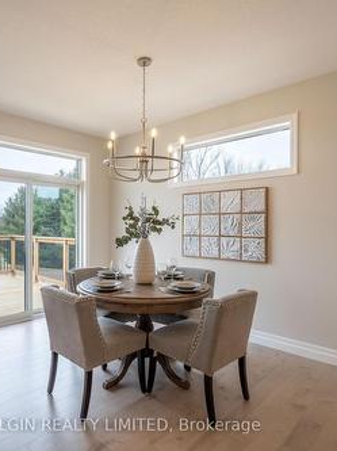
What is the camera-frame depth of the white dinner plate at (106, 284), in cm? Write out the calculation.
Opposite edges: (92, 284), (121, 286)
Real size across the view ≈ 23.9 cm
Size in pixels = √((121 − 92)² + (286 − 284)²) = 29 px
Focal length ≈ 320 px
Depth = focal length × real size ÷ size in pixels = 320 × 23.9 ÷ 29 = 263.7 cm
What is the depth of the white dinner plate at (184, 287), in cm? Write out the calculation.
Opposite edges: (167, 286), (201, 286)
Real size across the view ≈ 26.5 cm
Size in pixels = 201 − 167 = 34 px
Depth = focal length × real size ÷ size in pixels = 320 × 26.5 ÷ 34 = 249.4 cm
